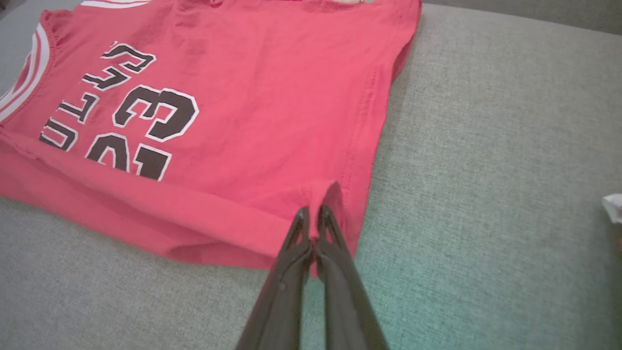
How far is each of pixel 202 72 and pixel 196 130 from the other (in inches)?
2.23

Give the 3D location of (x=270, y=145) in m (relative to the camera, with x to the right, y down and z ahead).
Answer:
(-0.027, -0.033, 0.161)

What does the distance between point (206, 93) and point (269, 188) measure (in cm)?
9.4

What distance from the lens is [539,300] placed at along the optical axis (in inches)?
4.48

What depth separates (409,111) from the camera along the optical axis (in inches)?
6.18

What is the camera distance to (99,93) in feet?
0.64

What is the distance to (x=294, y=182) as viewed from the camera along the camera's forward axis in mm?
150

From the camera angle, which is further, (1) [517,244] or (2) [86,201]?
(2) [86,201]

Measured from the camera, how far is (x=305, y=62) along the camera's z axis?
186 millimetres

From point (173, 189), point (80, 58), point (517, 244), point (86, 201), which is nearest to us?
point (517, 244)

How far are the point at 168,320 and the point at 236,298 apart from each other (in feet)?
0.15

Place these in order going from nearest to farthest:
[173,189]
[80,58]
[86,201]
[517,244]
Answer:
[517,244] → [173,189] → [86,201] → [80,58]

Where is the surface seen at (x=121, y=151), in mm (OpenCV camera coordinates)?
(-138, -31, 170)

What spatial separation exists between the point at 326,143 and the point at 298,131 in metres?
0.02

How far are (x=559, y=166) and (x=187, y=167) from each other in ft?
0.75

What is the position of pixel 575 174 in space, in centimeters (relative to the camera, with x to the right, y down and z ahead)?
(15.0, -1.1, 12.9)

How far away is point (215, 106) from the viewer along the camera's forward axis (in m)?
0.17

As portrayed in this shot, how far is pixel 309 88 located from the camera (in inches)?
6.91

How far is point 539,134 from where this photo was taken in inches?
5.51

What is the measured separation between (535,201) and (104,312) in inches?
10.77

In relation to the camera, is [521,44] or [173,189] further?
[521,44]

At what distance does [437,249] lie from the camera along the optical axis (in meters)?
0.13

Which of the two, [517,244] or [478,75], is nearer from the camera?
[517,244]
